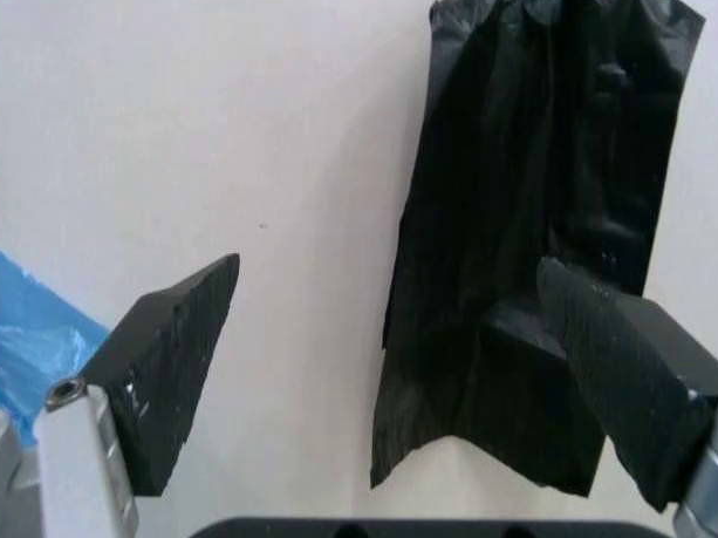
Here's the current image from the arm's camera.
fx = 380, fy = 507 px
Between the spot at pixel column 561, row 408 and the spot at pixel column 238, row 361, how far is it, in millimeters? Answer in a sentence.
The segment joining the spot at pixel column 238, row 361 and the spot at pixel column 561, row 408 has a length of 378 mm.
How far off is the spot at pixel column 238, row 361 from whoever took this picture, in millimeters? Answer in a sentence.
The spot at pixel column 238, row 361 sits 451 mm from the camera.
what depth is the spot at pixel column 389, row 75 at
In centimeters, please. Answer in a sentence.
The estimated depth of the spot at pixel column 389, row 75 from the camera is 42.3 cm.
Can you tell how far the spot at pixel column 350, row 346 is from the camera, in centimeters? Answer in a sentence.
The spot at pixel column 350, row 346 lies at roughly 47.1 cm from the camera.
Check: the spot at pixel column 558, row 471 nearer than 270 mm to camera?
no
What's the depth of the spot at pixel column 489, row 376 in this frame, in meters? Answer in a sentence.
From the viewpoint of this photo, the spot at pixel column 489, row 376 is 0.480 m away.
